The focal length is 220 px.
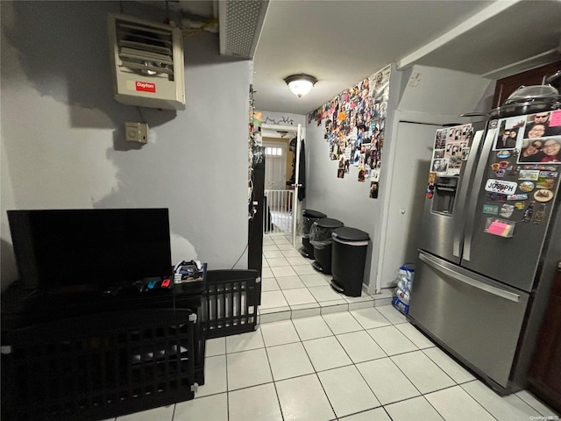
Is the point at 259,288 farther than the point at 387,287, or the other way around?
the point at 387,287

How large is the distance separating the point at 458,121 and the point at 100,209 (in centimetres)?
335

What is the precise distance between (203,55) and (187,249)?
1.44 metres

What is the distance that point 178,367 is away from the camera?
1331 mm

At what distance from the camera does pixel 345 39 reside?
5.65ft

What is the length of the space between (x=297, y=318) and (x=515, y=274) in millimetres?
1654

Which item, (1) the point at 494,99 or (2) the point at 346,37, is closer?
(2) the point at 346,37

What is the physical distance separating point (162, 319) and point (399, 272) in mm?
2281

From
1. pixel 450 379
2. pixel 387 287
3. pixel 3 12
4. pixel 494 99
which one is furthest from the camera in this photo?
pixel 387 287

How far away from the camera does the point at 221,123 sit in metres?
1.70

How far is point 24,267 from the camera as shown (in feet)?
4.12

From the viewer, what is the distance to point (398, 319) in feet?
7.24

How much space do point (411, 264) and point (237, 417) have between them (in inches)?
87.1

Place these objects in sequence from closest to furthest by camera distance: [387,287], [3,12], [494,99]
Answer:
[3,12] → [494,99] → [387,287]

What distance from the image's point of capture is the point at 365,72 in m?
2.35

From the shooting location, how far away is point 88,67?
140 centimetres

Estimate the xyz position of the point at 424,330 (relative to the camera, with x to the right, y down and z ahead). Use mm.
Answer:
(1278, 1061, 1982)

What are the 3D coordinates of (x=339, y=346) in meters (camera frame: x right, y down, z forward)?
(0.49, 1.12, 1.84)

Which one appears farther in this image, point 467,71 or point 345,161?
point 345,161

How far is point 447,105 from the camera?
7.60ft

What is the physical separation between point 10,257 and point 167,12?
184cm

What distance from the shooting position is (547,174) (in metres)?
1.24

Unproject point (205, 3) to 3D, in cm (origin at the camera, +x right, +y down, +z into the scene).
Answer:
(-47, -129, 139)
